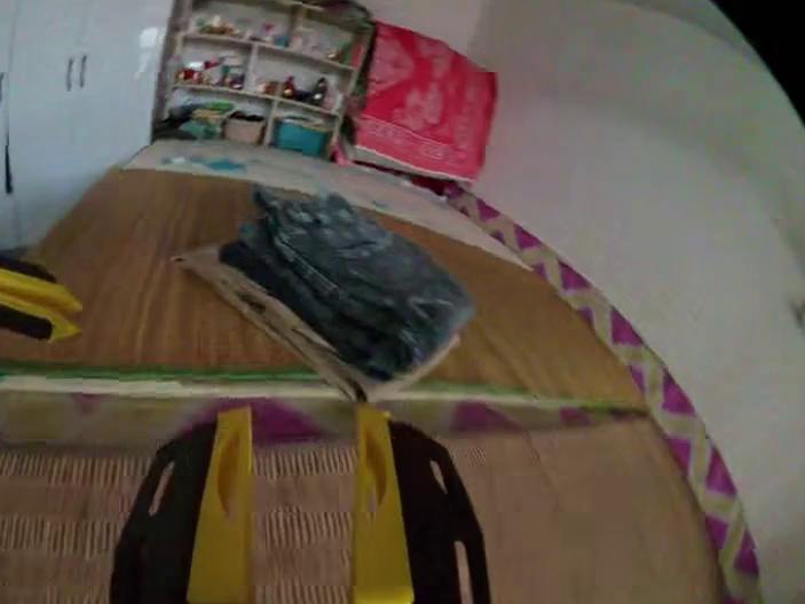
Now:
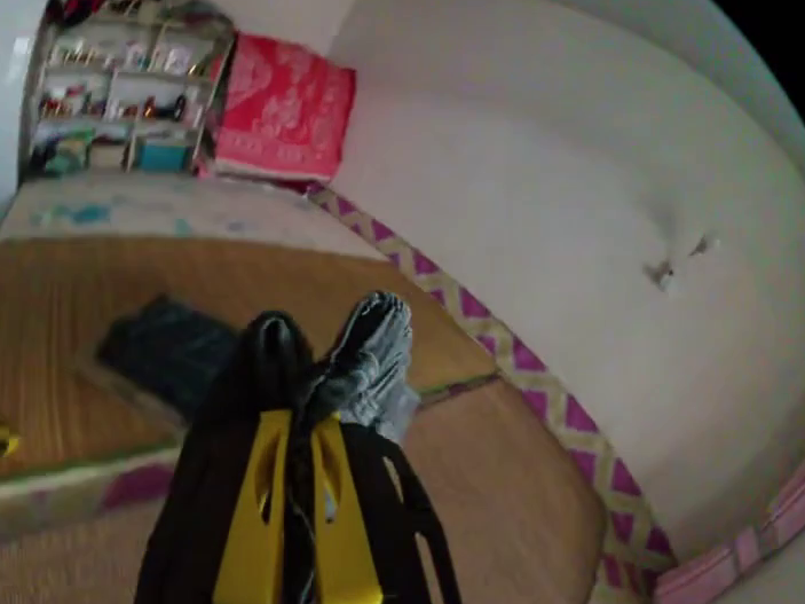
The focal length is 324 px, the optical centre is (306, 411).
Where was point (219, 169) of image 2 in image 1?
[358, 156]
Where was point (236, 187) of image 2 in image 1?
[374, 176]
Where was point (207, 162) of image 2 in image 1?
[346, 148]
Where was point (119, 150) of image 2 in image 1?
[256, 126]
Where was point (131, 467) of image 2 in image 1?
[233, 394]
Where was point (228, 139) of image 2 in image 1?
[369, 126]
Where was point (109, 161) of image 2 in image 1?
[245, 135]
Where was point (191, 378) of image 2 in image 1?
[334, 301]
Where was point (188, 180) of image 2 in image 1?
[326, 163]
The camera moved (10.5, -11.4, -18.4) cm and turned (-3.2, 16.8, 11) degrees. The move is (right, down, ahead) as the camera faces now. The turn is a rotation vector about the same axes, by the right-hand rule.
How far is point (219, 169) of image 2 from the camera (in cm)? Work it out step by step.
In image 1: (358, 156)
Lens distortion: too large to triangulate
Depth ≈ 181.4 cm
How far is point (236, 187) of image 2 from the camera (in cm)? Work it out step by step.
In image 1: (374, 176)
Lens distortion: too large to triangulate
Depth ≈ 188.8 cm
